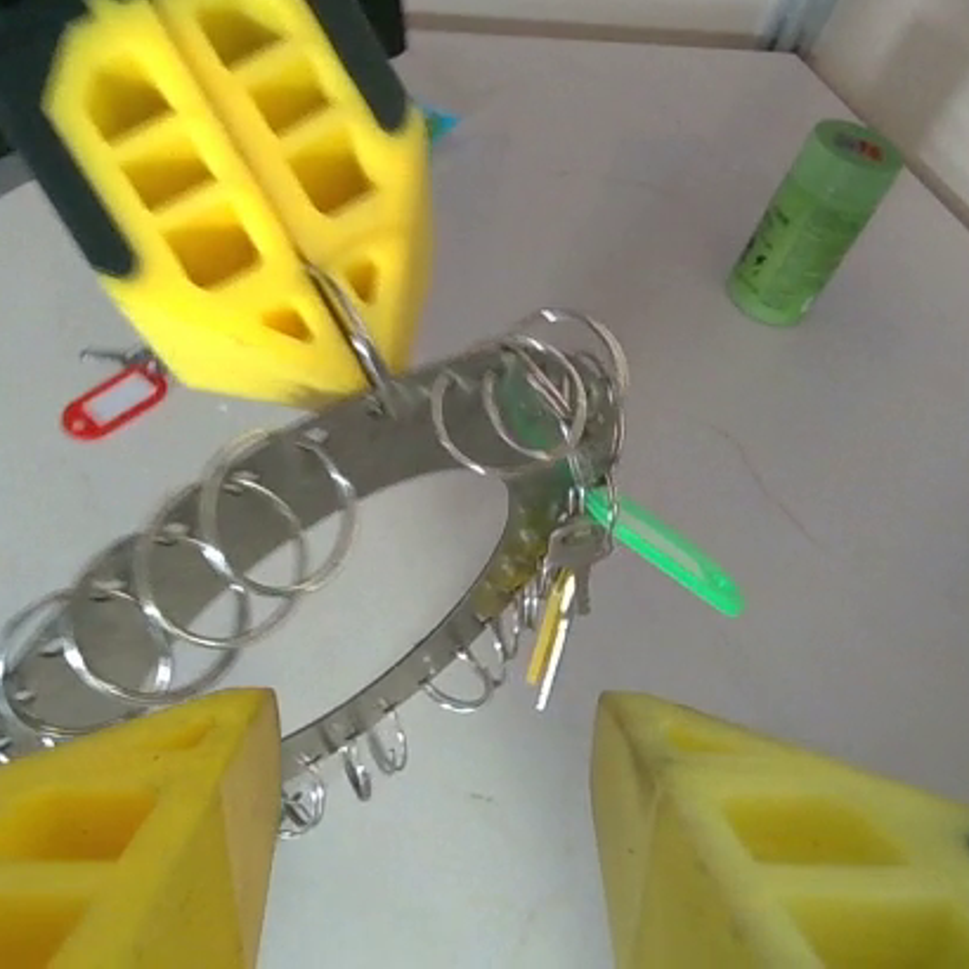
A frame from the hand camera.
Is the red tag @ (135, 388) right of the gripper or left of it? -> left
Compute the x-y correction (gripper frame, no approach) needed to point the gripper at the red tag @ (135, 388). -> left: 13.4 centimetres, then down: 10.7 centimetres
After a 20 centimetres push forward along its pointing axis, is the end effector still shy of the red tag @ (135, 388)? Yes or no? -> yes
